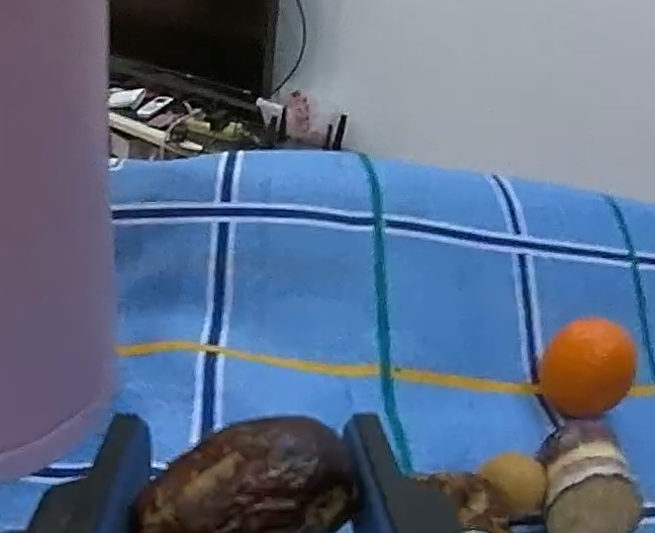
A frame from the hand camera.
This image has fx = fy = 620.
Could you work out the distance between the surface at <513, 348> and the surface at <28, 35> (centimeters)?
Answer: Straight line: 25.0 centimeters.
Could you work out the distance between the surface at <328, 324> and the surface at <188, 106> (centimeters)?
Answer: Straight line: 161.4 centimeters.
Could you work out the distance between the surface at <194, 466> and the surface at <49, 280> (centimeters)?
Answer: Straight line: 11.0 centimeters.
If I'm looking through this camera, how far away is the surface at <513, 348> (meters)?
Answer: Somewhere near 0.295 meters.
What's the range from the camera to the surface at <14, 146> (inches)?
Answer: Estimated at 5.9 inches.
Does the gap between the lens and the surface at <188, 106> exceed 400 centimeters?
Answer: Nope.
